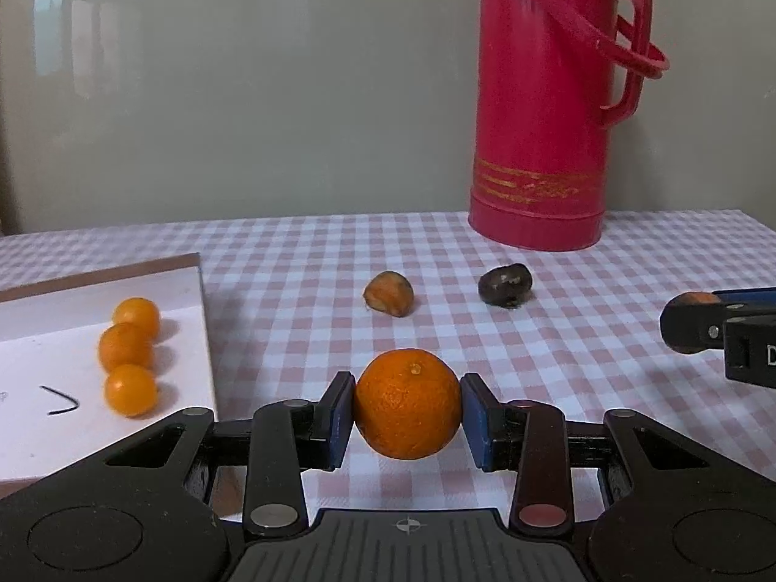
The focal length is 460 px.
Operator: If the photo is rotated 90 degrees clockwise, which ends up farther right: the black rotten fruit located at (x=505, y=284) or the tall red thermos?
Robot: the tall red thermos
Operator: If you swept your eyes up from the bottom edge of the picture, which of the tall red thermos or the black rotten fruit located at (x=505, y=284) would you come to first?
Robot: the black rotten fruit
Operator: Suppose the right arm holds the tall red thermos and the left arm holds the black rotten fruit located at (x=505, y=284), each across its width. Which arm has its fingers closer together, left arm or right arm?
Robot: left arm
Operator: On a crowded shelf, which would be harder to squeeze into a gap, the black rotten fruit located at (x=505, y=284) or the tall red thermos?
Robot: the tall red thermos
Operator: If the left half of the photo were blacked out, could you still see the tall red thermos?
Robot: yes
